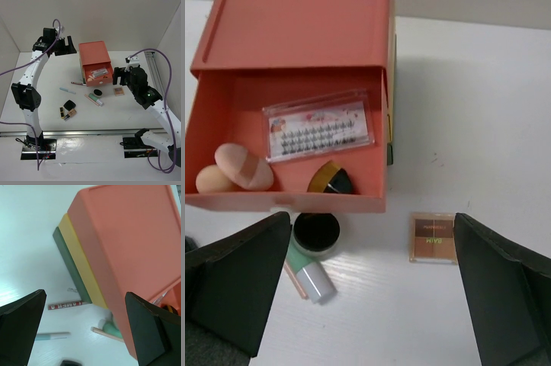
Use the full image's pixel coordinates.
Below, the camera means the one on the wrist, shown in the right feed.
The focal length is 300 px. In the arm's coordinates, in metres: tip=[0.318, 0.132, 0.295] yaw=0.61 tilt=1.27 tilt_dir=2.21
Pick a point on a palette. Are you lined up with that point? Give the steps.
Palette: at (433, 237)
Spot straight below the gripper: (399, 274)
Offset right in the image ≈ 0.048 m
Offset up in the image ≈ 0.048 m
Image right, in the arm's axes = (cos(yaw), sin(yaw)) = (cos(0.61), sin(0.61)) = (0.820, 0.573)
Image up, in the arm's axes = (-sin(yaw), cos(yaw)) = (-0.573, 0.820)
Move = offset right · image right + offset up · image up = 0.048 · (0.820, 0.573) + 0.048 · (-0.573, 0.820) = (0.012, 0.067) m
New position = tip + move = (0.318, 0.132) + (0.012, 0.067) = (0.330, 0.199) m
Length of the move = √(0.012² + 0.067²) = 0.068 m
Lined up (within 0.02 m)? 0.068 ≥ 0.02, so no
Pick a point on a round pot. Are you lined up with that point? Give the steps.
Round pot: at (315, 232)
Spot straight below the gripper: (399, 274)
Offset right in the image ≈ -0.107 m
Offset up in the image ≈ 0.049 m
Image right, in the arm's axes = (cos(yaw), sin(yaw)) = (cos(0.61), sin(0.61)) = (0.820, 0.573)
Image up, in the arm's axes = (-sin(yaw), cos(yaw)) = (-0.573, 0.820)
Move = offset right · image right + offset up · image up = -0.107 · (0.820, 0.573) + 0.049 · (-0.573, 0.820) = (-0.116, -0.021) m
New position = tip + move = (0.318, 0.132) + (-0.116, -0.021) = (0.202, 0.111) m
Length of the move = √((-0.116)² + (-0.021)²) = 0.118 m
Lined up (within 0.02 m)? 0.118 ≥ 0.02, so no
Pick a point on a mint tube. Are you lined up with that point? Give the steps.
Mint tube: at (308, 275)
Spot straight below the gripper: (399, 274)
Offset right in the image ≈ -0.116 m
Offset up in the image ≈ -0.005 m
Image right, in the arm's axes = (cos(yaw), sin(yaw)) = (cos(0.61), sin(0.61)) = (0.820, 0.573)
Image up, in the arm's axes = (-sin(yaw), cos(yaw)) = (-0.573, 0.820)
Move = offset right · image right + offset up · image up = -0.116 · (0.820, 0.573) + (-0.005) · (-0.573, 0.820) = (-0.092, -0.071) m
New position = tip + move = (0.318, 0.132) + (-0.092, -0.071) = (0.226, 0.061) m
Length of the move = √((-0.092)² + (-0.071)²) = 0.116 m
Lined up (within 0.02 m)? 0.116 ≥ 0.02, so no
